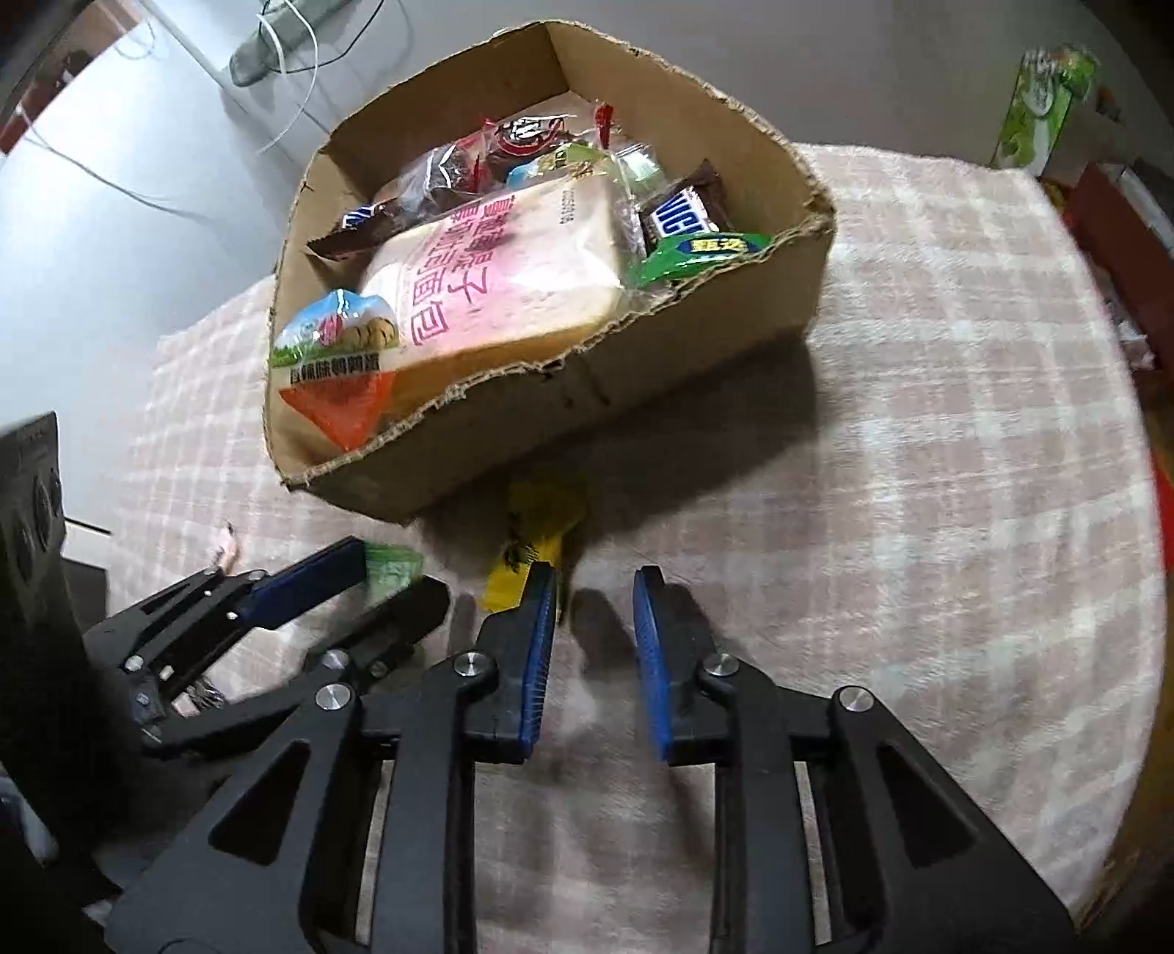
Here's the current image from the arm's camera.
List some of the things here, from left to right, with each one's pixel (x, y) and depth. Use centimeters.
- cardboard box: [483, 423]; 10.3 cm
- packaged bread: [528, 274]; 12.4 cm
- yellow candy wrapper: [543, 508]; 14.4 cm
- green wrapped snack: [571, 153]; 16.0 cm
- green wrapped snack: [682, 257]; 11.0 cm
- brown snack bar: [694, 202]; 12.8 cm

